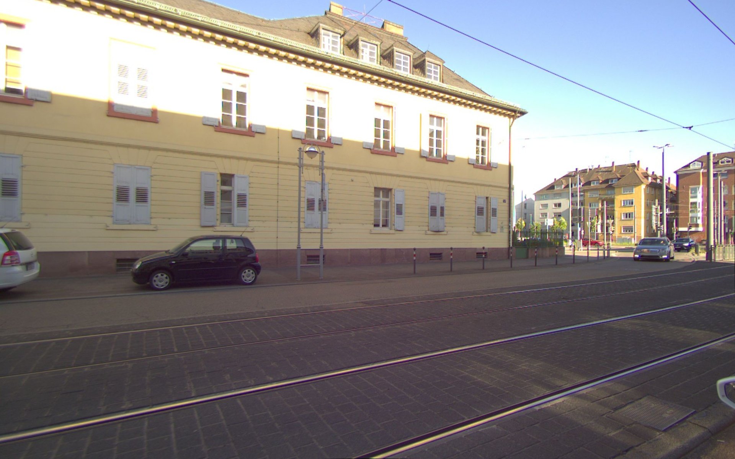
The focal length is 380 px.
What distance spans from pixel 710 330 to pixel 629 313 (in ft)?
4.21

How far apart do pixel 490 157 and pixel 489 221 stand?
3717 millimetres

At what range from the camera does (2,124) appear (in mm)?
11629

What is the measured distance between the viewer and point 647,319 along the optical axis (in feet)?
21.2

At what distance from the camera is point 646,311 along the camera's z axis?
23.3ft

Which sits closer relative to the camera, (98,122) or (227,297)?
(227,297)

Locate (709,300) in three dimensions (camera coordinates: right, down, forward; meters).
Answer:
(7.56, 1.45, 8.39)

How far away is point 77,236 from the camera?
12.6 meters

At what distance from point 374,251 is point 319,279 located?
250 inches

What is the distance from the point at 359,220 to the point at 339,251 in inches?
69.2

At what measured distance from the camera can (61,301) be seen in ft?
28.1

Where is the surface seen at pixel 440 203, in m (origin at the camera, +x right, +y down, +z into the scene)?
(3.81, -1.52, 20.61)

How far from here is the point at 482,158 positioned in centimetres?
2282

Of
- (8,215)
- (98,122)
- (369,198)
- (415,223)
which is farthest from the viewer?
(415,223)

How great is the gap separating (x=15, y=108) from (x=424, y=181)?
16362 mm

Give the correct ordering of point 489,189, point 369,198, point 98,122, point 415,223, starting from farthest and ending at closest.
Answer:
point 489,189 > point 415,223 > point 369,198 > point 98,122

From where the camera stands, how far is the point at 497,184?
2308cm

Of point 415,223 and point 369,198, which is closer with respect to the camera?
point 369,198

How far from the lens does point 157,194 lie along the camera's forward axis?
13809mm

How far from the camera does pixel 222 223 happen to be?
49.3ft

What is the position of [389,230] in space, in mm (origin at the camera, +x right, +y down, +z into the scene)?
(963, -78, 19042)

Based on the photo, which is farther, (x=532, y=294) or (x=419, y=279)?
(x=419, y=279)

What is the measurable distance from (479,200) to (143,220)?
16.9 m
